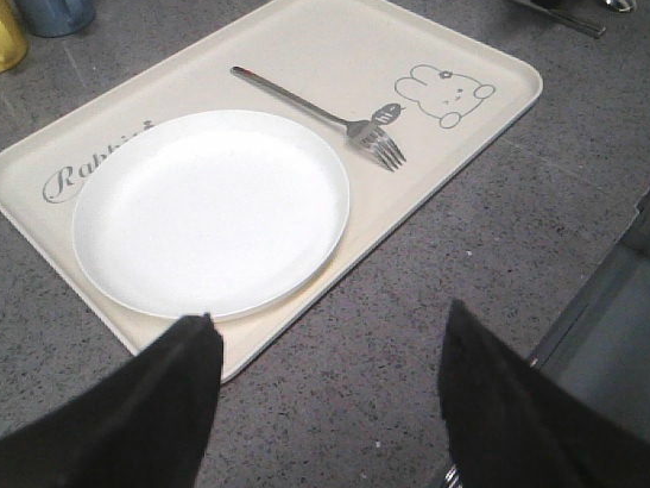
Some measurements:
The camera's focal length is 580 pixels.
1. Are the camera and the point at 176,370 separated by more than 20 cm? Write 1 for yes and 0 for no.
0
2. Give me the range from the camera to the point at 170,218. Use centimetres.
about 40.2 cm
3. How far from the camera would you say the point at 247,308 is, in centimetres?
about 34.6 cm
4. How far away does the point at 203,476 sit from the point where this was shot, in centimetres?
about 30.2 cm
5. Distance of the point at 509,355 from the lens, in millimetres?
about 99 mm
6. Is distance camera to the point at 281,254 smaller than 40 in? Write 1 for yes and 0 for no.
1
